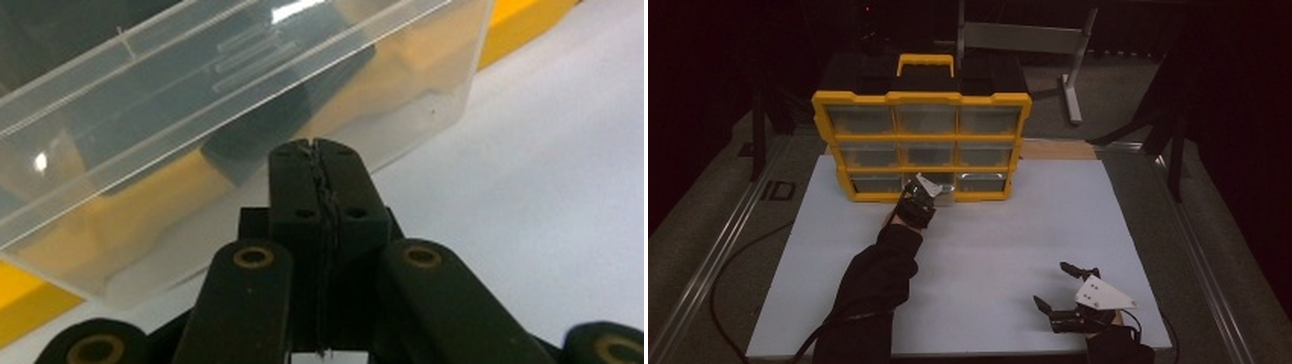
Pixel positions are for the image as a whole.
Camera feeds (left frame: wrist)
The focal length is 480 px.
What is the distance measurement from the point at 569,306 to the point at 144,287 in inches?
4.92

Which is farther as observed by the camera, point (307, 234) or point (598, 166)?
point (598, 166)

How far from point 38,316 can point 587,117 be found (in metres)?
0.190

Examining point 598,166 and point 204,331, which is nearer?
point 204,331

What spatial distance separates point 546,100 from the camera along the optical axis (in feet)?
0.557

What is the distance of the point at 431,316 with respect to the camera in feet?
0.209

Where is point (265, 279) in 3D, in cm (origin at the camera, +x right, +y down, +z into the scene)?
(-0.8, 1.4, 6.8)

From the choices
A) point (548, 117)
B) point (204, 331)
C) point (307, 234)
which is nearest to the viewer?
point (204, 331)

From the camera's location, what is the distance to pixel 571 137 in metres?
0.163

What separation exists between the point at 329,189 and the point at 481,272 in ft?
0.252

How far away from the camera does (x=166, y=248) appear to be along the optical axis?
146mm

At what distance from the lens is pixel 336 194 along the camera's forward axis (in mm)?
86

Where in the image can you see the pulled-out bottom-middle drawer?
(162, 87)

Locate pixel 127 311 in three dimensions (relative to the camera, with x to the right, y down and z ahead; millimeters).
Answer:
(-64, 43, 151)

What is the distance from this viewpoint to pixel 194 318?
5.9cm

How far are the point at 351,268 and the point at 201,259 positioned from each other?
0.091m

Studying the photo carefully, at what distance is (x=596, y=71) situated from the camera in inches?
6.81

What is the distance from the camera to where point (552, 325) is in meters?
0.139
